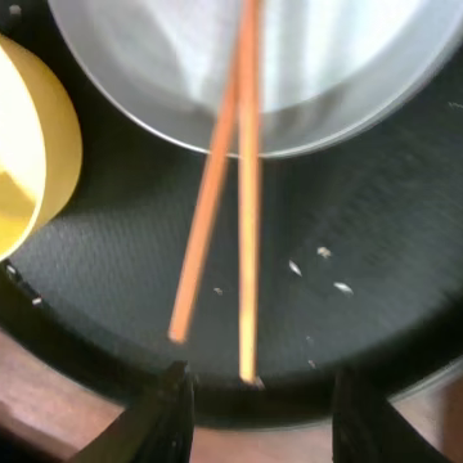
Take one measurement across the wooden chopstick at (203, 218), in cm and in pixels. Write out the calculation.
Real size ≈ 15.0 cm
Edges: (175, 341), (237, 72)
Apparent size = √((237 - 175)² + (341 - 72)²) = 276 px
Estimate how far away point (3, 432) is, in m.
0.305
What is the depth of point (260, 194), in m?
0.208
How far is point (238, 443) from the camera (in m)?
0.257
